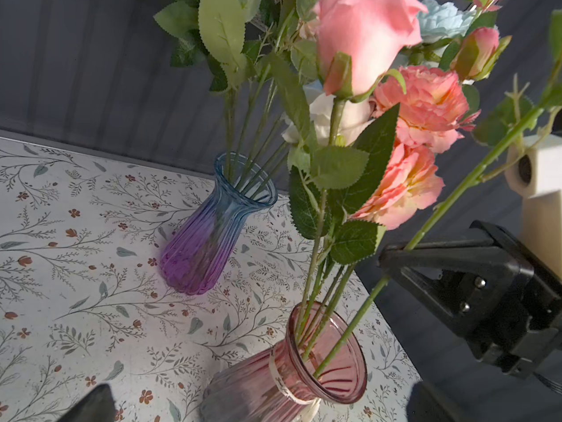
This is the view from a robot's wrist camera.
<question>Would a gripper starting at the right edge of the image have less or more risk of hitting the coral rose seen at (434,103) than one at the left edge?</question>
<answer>more</answer>
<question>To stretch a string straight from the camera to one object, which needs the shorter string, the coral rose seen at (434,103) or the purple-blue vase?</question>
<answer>the coral rose</answer>
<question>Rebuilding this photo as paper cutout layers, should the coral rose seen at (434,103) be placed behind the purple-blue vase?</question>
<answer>no</answer>
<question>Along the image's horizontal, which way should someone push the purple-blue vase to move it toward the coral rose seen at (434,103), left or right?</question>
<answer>right</answer>
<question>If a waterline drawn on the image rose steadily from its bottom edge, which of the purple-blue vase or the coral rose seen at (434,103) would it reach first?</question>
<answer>the purple-blue vase</answer>
